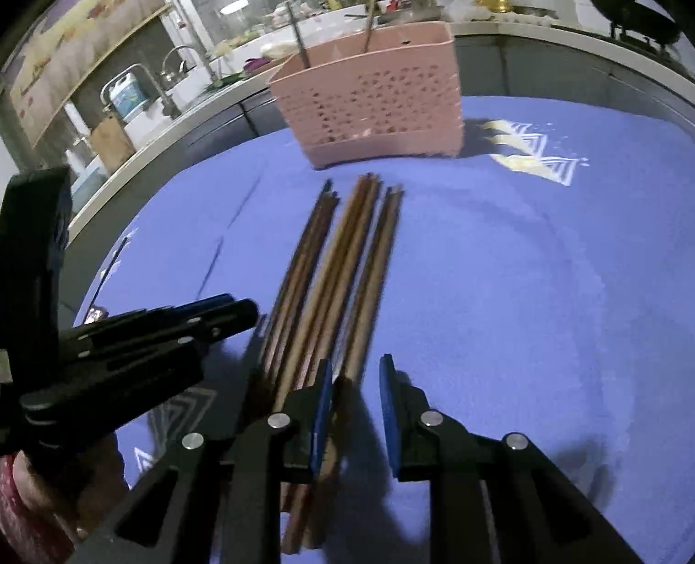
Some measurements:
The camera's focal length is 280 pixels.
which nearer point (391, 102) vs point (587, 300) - Point (587, 300)
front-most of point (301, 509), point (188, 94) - Point (301, 509)
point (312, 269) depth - 18 cm
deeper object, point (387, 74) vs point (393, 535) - Point (387, 74)
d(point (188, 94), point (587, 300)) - 133 cm
